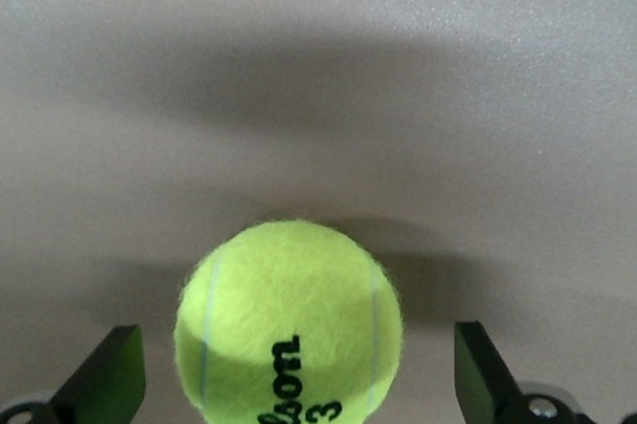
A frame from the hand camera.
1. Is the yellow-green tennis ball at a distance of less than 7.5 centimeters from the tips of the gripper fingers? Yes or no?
Yes
